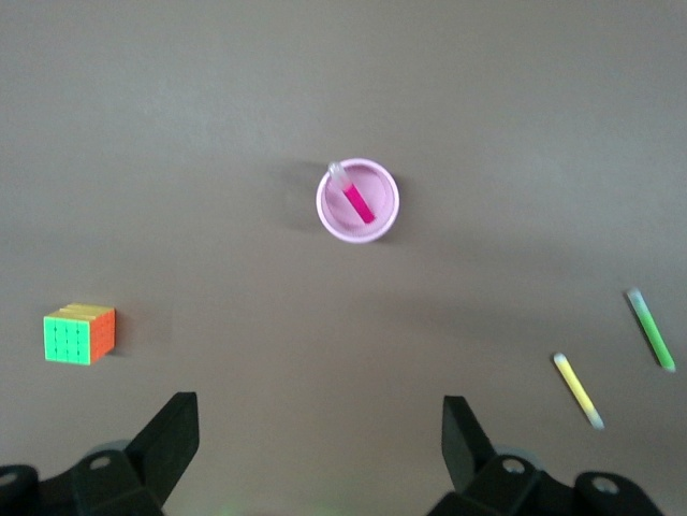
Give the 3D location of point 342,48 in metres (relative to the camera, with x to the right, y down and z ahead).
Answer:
(-0.005, -0.264, 0.512)

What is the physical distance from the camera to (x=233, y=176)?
546 millimetres

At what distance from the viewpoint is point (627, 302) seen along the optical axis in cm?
57.6

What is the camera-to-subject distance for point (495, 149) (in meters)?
0.535

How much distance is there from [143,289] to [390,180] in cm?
37.7

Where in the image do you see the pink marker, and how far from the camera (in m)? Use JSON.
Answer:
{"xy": [355, 201], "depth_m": 0.492}

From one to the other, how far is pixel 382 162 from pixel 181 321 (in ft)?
1.165

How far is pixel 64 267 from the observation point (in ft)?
1.879

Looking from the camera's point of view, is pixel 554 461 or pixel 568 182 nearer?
pixel 568 182

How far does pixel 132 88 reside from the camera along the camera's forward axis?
523mm

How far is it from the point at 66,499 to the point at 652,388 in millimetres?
730

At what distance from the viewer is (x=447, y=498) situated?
0.282 feet

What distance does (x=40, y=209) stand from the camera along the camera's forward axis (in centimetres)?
55.6

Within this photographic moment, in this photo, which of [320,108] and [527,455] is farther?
[527,455]

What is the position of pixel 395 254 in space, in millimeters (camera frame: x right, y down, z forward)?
(66, -11, 565)

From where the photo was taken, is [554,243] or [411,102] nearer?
[411,102]

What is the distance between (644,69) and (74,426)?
928mm

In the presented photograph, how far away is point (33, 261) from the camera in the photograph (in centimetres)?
57.1
